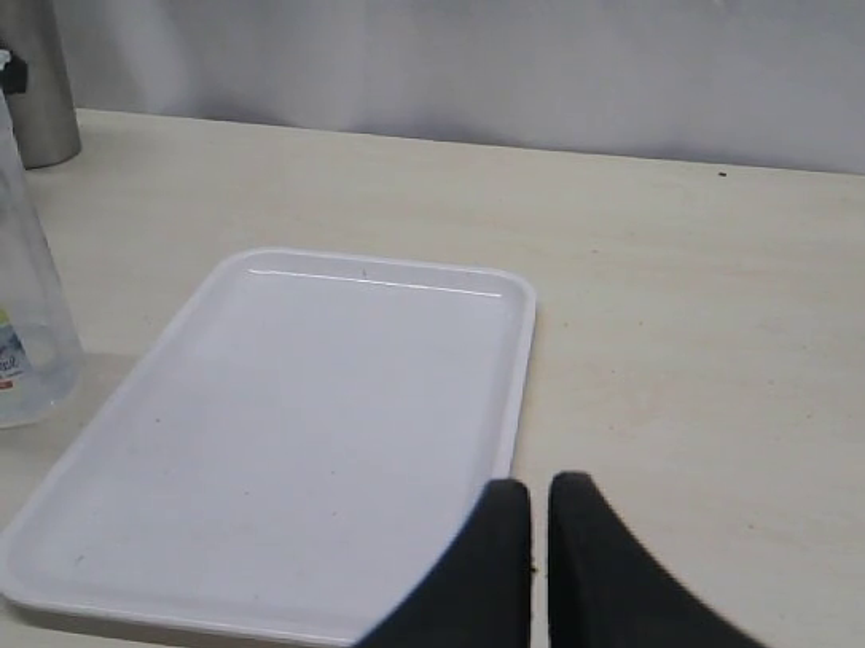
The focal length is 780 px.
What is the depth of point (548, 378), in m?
0.45
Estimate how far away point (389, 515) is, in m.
0.36
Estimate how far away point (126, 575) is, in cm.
33.0
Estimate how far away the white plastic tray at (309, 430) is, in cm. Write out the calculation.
Actual span ≈ 20.6 cm
Edges: (96, 418), (507, 471)
Span in the image = √((507 - 96)² + (471 - 418)²) = 414 px
Depth = focal length · actual span / span in the image = 780 · 20.6 / 414 = 38.8 cm
